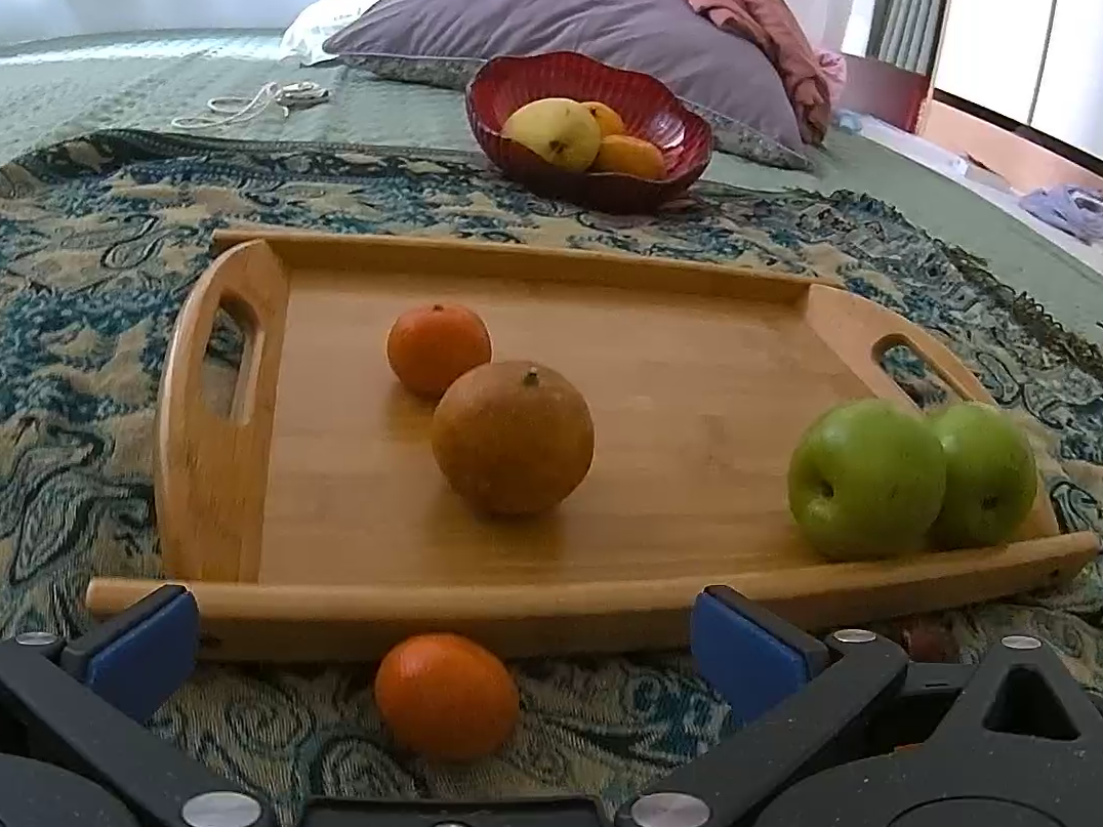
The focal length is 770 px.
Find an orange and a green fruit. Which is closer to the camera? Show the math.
Orange: pixel (445, 696), depth: about 16.7 cm
Green fruit: pixel (866, 468), depth: about 22.0 cm
Comparison: 16.7 < 22.0
Closer: orange
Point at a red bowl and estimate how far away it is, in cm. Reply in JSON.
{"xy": [514, 80], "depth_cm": 66.5}
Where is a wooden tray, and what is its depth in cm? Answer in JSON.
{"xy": [314, 529], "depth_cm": 23.5}
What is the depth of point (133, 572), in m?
0.214
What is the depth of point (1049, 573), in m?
0.234
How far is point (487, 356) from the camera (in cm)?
30.2
